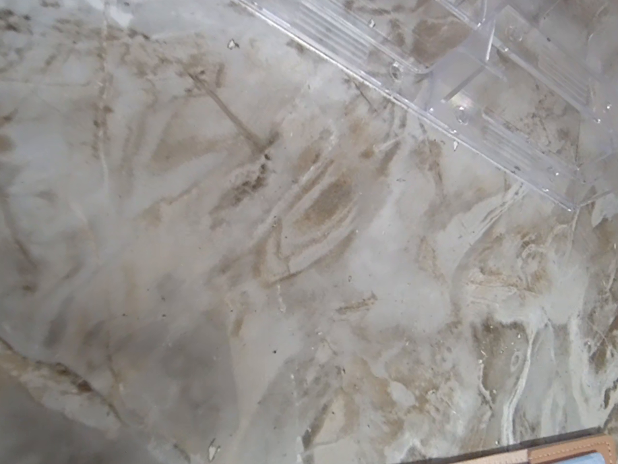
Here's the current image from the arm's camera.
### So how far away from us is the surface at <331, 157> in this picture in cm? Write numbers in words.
seventeen centimetres

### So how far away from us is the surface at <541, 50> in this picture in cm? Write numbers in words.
twenty-five centimetres

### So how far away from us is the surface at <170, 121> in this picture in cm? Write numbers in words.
fifteen centimetres

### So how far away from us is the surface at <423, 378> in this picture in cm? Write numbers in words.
seventeen centimetres

